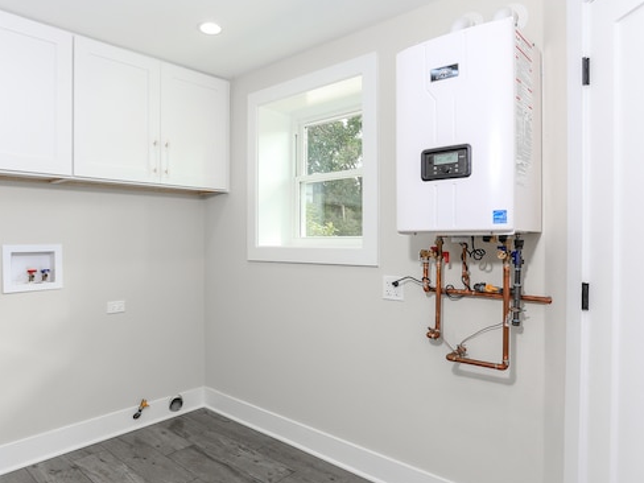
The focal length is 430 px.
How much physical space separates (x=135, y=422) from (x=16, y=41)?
241 cm

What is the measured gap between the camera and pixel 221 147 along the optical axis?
3121 millimetres

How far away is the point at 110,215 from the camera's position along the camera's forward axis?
113 inches

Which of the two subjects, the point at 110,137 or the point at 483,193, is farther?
the point at 110,137

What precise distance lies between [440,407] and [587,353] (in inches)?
31.2

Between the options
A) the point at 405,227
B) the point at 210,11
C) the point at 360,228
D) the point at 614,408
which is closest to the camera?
the point at 614,408

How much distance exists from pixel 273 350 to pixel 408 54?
1.99 meters

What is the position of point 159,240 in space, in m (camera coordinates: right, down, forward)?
(-1.18, 0.00, 3.12)

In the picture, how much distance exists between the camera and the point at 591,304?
1.56m

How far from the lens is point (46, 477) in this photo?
2334 mm

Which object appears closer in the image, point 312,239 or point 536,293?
point 536,293

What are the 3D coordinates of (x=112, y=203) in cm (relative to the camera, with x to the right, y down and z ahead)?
(-140, -25, 287)

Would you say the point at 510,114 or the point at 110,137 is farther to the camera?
the point at 110,137

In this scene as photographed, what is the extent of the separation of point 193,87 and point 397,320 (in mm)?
2059

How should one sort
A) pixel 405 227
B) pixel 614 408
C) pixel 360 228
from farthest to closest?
pixel 360 228, pixel 405 227, pixel 614 408

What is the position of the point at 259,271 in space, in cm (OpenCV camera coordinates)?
(-44, 21, 300)

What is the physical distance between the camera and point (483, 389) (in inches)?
78.7

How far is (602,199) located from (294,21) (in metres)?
1.73

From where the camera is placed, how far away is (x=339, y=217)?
9.43 ft

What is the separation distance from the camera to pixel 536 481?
1.85 metres

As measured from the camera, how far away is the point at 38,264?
101 inches

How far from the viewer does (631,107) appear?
1.38 meters

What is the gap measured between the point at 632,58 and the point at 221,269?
2681 mm
